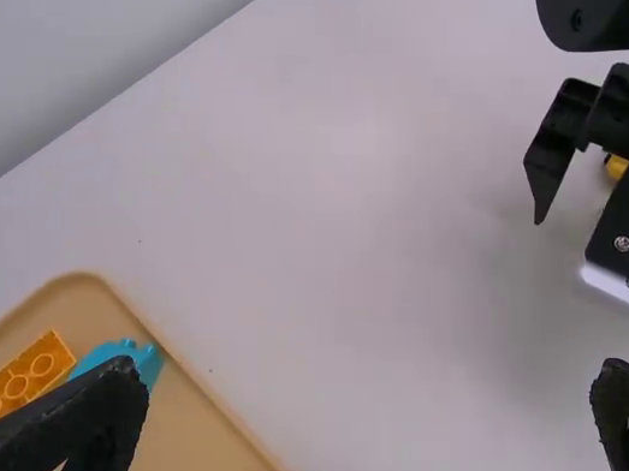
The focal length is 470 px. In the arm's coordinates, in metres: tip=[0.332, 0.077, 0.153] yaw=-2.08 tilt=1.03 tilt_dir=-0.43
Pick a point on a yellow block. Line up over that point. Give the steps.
Yellow block: at (47, 361)
Where the gripper would land: (414, 466)
Offset right in the image: about -0.213 m
Offset up in the image: about 0.057 m
Image right, in the arm's axes = (cos(yaw), sin(yaw)) = (cos(-2.08), sin(-2.08)) = (-0.487, -0.873)
Image up, in the arm's axes = (-sin(yaw), cos(yaw)) = (0.873, -0.487)
Move = offset right * image right + offset up * image up = -0.213 * (-0.487, -0.873) + 0.057 * (0.873, -0.487) = (0.153, 0.158) m
Goal = tip + move = (0.332, 0.077) + (0.153, 0.158) = (0.485, 0.235) m
Length of the move = sqrt(0.153^2 + 0.158^2) = 0.220 m
Lined up before the move (within 0.02 m)? 0.220 >= 0.02, so no
